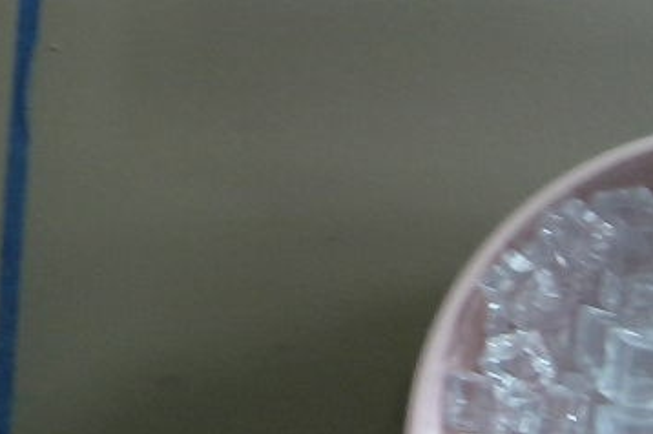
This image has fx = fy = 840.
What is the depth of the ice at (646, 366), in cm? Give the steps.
True size ≈ 2.6 cm
Endpoints: (641, 405), (652, 331)
Size in the image = √((652 - 641)² + (405 - 331)²) = 75 px
Distance from the camera = focal length · true size / size in the image = 840 · 2.6 / 75 = 29.1 cm
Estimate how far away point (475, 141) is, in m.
0.350
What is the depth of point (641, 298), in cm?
29.2
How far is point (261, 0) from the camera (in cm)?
36.2
